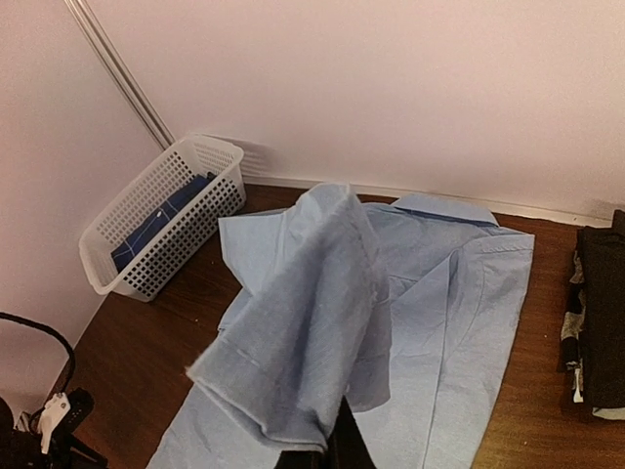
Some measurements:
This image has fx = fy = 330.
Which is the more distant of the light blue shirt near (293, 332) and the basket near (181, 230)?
The basket
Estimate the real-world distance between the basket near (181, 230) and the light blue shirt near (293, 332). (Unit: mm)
485 mm
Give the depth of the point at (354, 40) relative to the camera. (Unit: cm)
36.2 cm
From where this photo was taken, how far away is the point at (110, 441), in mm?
374 mm
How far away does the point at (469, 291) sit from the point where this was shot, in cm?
35.7 cm
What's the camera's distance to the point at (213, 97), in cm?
55.3 cm
